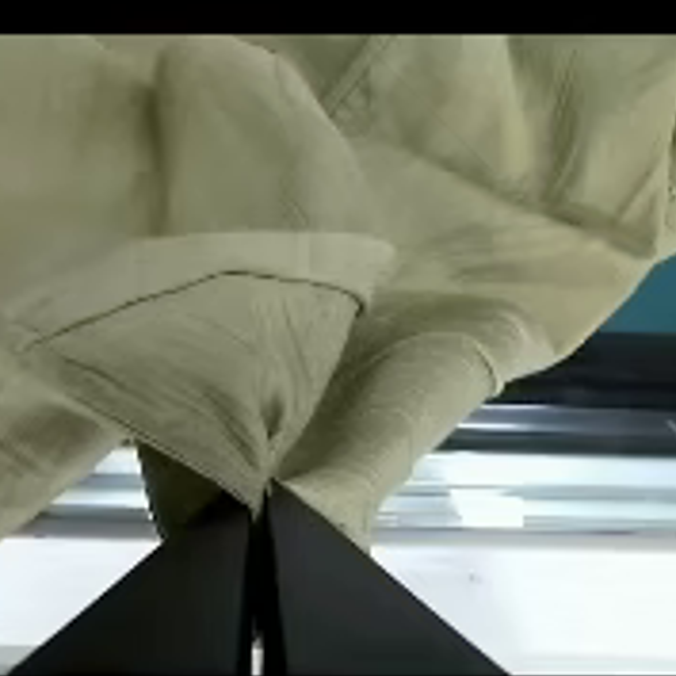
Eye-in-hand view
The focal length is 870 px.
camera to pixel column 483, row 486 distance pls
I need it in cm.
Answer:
~41.1 cm.
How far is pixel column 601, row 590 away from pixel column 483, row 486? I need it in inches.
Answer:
~3.3 in.
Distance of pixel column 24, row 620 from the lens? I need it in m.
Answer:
~0.408 m.
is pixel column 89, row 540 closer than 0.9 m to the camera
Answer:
Yes.
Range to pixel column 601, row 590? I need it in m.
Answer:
~0.432 m.
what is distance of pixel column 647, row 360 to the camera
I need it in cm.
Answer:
~40.2 cm.
